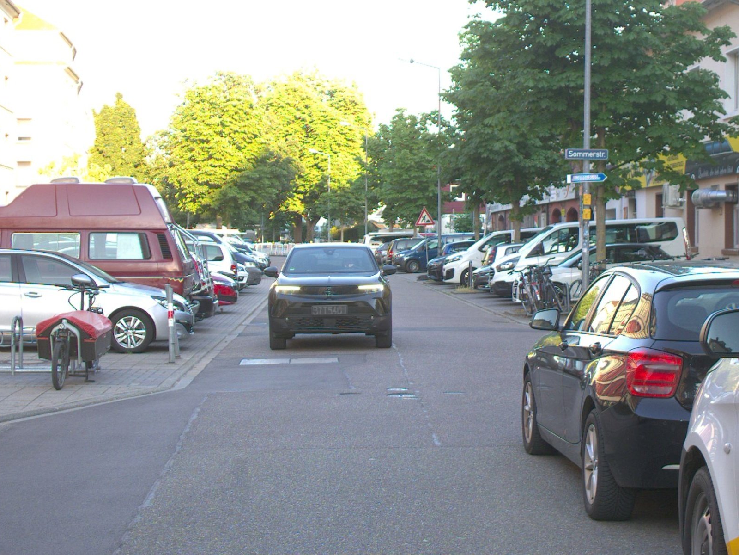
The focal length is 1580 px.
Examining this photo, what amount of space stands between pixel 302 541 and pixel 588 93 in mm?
26707

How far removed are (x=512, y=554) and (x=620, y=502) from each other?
2.61 ft

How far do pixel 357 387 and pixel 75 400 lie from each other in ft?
9.63

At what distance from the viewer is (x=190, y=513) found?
29.8ft

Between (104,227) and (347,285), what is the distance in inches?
184

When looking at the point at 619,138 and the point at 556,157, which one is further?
the point at 556,157

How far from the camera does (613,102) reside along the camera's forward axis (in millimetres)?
33102

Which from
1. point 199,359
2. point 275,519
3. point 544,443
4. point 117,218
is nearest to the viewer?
point 275,519

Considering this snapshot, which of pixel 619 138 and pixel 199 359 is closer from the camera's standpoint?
pixel 199 359

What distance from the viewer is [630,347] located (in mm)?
8523

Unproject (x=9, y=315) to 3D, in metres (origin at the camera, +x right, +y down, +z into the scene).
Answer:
(-5.03, 0.53, 22.11)

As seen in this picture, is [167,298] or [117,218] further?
[117,218]

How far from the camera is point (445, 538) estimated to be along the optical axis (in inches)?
329

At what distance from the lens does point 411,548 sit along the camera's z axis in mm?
8107

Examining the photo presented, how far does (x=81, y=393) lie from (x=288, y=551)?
8704 mm

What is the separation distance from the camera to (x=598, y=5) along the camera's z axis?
32184 mm

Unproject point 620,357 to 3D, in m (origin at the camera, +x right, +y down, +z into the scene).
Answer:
(1.33, 0.42, 8.37)

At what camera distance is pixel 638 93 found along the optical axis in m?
35.2

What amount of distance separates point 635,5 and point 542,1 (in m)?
1.86

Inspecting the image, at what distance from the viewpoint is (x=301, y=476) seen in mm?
10366

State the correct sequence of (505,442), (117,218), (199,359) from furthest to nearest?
(117,218)
(199,359)
(505,442)

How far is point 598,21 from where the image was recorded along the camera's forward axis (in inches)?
1241

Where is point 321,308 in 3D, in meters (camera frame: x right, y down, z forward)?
(-0.67, 0.43, 22.04)
